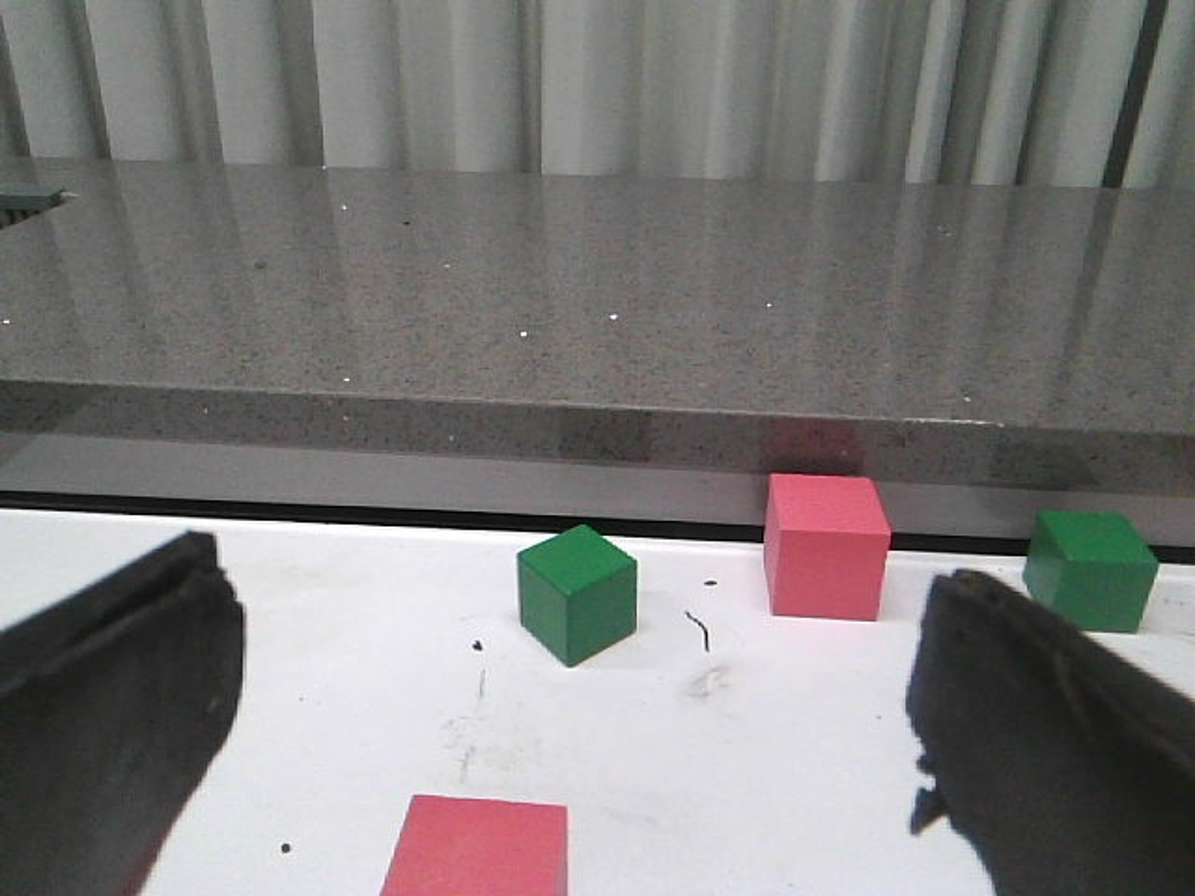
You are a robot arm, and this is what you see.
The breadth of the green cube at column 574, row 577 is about 73 mm.
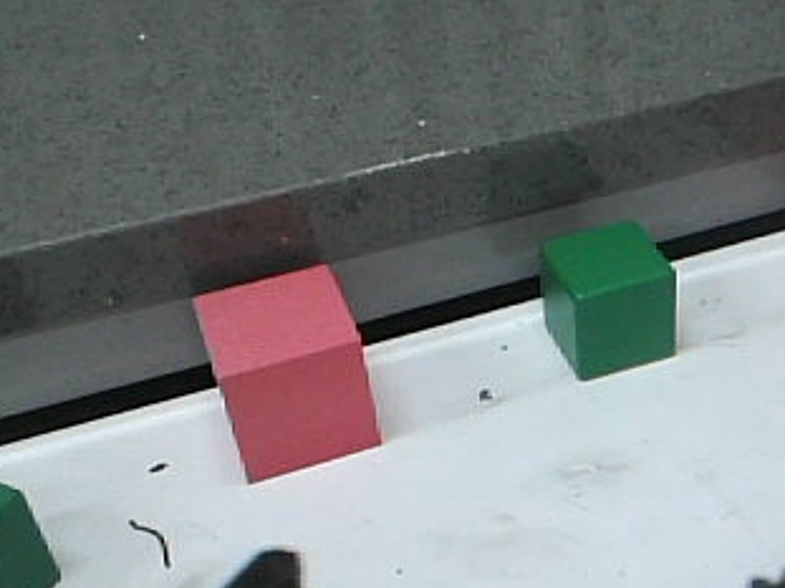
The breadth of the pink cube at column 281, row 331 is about 58 mm.
